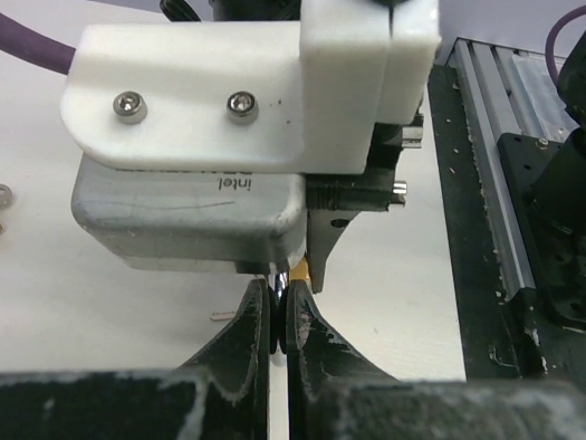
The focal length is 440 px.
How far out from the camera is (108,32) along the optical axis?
0.248 feet

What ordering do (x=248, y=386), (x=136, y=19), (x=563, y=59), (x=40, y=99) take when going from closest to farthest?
1. (x=248, y=386)
2. (x=40, y=99)
3. (x=136, y=19)
4. (x=563, y=59)

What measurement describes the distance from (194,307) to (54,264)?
8.8cm

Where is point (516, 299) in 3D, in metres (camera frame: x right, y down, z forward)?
(0.149, 0.053, 0.289)

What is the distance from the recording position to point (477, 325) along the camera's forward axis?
28.5cm

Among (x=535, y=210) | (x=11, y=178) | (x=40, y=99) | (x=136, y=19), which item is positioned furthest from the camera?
(x=136, y=19)

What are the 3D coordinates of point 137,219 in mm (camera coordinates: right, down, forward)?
(-24, 0, 67)

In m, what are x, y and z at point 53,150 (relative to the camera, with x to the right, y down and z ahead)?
(-0.176, -0.051, 0.316)

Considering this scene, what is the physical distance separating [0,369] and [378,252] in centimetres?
22.4

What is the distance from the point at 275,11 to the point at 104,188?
0.311 ft

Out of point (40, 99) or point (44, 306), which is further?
point (40, 99)

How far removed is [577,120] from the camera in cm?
28.1

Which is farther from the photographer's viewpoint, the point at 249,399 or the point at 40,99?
the point at 40,99

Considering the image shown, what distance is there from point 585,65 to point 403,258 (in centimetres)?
15.9

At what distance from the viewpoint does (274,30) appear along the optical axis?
0.07 meters

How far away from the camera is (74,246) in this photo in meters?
0.26

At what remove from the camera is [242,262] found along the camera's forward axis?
8.2 cm

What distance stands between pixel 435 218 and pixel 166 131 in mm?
286

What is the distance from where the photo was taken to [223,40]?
7.3 cm

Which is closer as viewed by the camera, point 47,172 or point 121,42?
point 121,42

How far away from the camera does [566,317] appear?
0.866 feet

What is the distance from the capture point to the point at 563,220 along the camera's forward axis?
0.31 metres

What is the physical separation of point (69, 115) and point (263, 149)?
3.3 centimetres
